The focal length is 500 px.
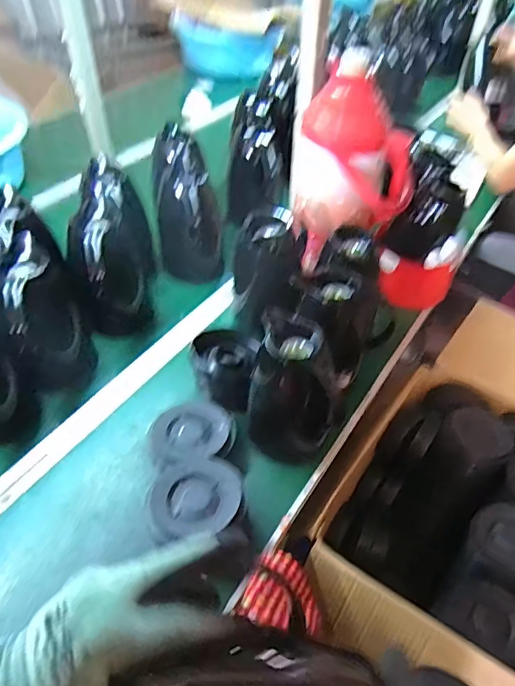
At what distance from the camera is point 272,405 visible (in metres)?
0.696

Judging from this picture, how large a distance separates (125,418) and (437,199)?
0.677 metres

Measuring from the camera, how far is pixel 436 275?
3.133ft

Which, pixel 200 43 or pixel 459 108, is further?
pixel 200 43

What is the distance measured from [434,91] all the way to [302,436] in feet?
6.293

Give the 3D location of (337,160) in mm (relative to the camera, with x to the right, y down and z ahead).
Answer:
(141, -311, 890)

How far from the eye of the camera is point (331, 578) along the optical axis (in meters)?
0.657

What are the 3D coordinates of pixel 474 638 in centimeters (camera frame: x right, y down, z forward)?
(30.3, 41.5, 63.5)

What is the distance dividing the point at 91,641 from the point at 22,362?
0.579 m

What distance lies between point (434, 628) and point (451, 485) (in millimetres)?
289

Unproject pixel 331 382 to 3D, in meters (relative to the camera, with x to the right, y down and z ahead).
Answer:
(0.099, 0.054, 0.652)

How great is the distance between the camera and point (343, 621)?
2.091 feet

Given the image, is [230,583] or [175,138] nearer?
[230,583]

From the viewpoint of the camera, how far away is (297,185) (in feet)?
3.238

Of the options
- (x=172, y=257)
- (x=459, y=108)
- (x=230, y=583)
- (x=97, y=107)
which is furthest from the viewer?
(x=459, y=108)

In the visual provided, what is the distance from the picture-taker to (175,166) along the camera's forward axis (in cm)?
100.5

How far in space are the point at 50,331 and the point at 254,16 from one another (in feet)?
5.167

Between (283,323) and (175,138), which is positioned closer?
(283,323)

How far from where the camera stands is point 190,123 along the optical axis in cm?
163.6

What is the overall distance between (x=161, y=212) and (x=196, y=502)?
24.68 inches

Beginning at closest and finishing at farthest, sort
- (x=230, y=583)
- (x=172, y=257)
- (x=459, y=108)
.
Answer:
(x=230, y=583)
(x=172, y=257)
(x=459, y=108)

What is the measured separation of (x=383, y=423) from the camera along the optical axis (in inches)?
33.36

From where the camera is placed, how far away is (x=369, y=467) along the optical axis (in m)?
0.893
